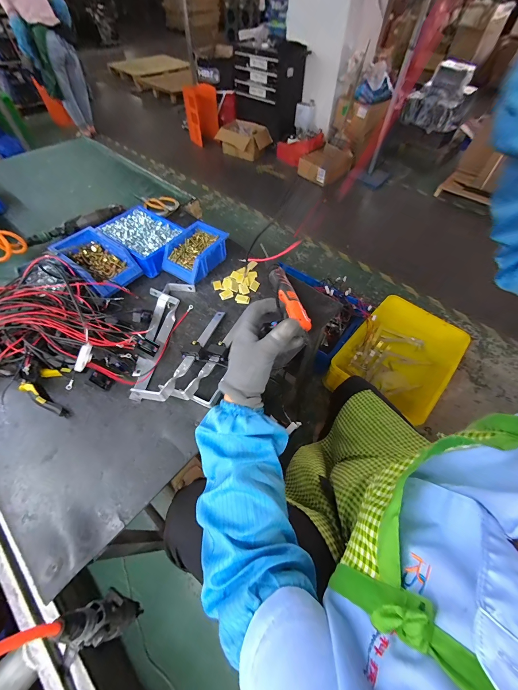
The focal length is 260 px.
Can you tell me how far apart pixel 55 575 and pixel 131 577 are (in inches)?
32.03

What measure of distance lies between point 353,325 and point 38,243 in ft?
4.034

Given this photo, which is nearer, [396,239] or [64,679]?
[64,679]

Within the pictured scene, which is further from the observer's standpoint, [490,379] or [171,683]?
[490,379]

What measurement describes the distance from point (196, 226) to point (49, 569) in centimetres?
71.3

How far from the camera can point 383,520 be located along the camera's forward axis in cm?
22.9

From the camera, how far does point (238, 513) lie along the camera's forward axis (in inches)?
11.72

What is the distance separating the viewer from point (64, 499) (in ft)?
1.327

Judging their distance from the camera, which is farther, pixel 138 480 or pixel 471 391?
pixel 471 391

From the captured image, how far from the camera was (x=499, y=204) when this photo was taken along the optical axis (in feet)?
0.891

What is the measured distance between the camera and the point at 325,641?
0.629 feet

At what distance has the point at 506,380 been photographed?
4.525 feet

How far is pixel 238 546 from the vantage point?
0.915 feet

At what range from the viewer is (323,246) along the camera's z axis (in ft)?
6.608

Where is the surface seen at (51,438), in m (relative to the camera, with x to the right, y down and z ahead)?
(-0.356, 0.160, 0.454)

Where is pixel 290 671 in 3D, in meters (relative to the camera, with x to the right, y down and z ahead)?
(0.022, 0.232, 0.187)

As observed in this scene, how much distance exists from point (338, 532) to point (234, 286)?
21.28 inches

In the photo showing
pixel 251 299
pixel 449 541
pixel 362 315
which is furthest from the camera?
pixel 362 315

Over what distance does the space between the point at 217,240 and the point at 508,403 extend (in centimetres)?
156.7

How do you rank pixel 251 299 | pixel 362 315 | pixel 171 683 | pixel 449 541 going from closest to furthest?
1. pixel 449 541
2. pixel 251 299
3. pixel 171 683
4. pixel 362 315

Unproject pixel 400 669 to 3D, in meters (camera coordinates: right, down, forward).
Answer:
(0.085, 0.194, 0.158)

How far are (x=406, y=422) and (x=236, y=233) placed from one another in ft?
6.574

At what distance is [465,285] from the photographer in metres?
2.102
